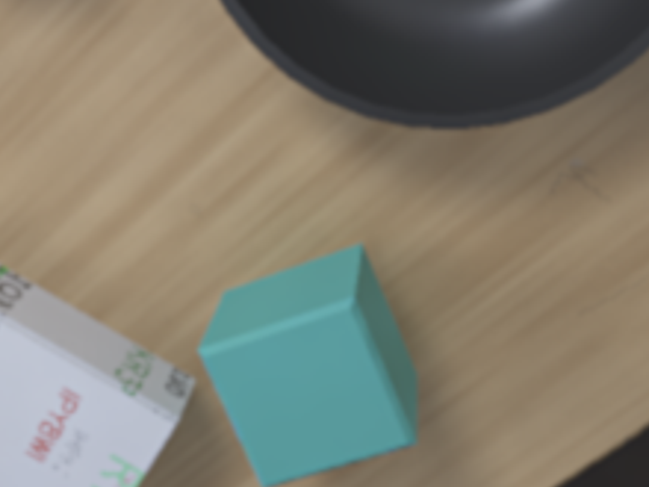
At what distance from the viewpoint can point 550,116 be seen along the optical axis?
23.3 centimetres

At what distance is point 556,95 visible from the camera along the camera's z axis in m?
0.21

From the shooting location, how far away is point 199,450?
26.8 centimetres

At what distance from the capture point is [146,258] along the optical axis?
0.25 metres

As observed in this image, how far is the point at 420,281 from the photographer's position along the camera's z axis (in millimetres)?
248

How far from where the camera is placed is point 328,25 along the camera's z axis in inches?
8.57

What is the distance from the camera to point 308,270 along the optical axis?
0.791 ft
